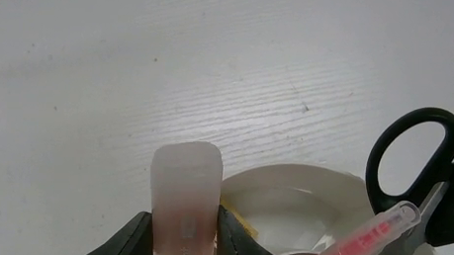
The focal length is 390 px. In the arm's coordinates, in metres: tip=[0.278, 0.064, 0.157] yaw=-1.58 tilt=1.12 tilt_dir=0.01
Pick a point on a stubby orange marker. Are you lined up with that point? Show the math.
Stubby orange marker: at (187, 205)
Spot straight below the gripper: (185, 218)
Offset right in the image ≈ 0.002 m
Offset up in the image ≈ 0.004 m
Image right, in the arm's axes = (cos(yaw), sin(yaw)) = (cos(-1.58), sin(-1.58)) = (-0.009, -1.000)
Image up, in the arm's axes = (-sin(yaw), cos(yaw)) = (1.000, -0.009)
Move = offset right × image right + offset up × image up = 0.002 × (-0.009, -1.000) + 0.004 × (1.000, -0.009) = (0.004, -0.002) m
Target = tip + move = (0.278, 0.064) + (0.004, -0.002) = (0.282, 0.062) m
Length of the move = √(0.004² + (-0.002)²) = 0.004 m
Lined up (within 0.02 m)? 0.004 < 0.02, so yes
